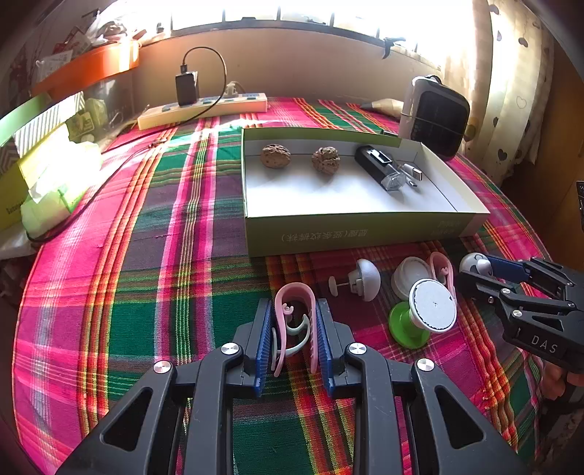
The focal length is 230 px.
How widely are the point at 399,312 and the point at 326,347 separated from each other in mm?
75

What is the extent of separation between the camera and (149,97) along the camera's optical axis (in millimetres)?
404

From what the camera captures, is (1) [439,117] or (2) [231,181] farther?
(1) [439,117]

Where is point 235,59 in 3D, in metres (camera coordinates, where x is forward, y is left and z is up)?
(0.404, 0.141, 0.476)

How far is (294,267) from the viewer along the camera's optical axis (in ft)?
0.489

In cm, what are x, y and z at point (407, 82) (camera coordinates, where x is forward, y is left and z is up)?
(48.1, -35.5, 50.9)

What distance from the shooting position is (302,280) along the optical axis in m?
0.143

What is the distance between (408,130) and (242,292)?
0.333 m

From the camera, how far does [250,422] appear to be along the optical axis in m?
0.087

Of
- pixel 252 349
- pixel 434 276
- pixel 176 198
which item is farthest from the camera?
pixel 176 198

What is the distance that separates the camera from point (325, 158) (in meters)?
0.204

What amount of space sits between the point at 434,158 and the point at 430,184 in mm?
37

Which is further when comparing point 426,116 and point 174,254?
point 426,116

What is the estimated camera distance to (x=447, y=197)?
226 mm

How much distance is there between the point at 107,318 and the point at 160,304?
0.045m

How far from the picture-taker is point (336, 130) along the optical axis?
230 mm

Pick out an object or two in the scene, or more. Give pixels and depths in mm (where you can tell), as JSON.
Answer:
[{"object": "black light", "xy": [379, 166], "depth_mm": 217}, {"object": "tissue pack", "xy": [55, 182]}, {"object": "open green box", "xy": [364, 230], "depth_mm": 146}, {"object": "pin", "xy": [360, 279], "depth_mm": 123}, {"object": "pink clip", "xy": [295, 292], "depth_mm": 124}, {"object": "power strip", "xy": [204, 109], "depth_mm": 328}]

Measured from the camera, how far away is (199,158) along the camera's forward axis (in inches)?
9.14
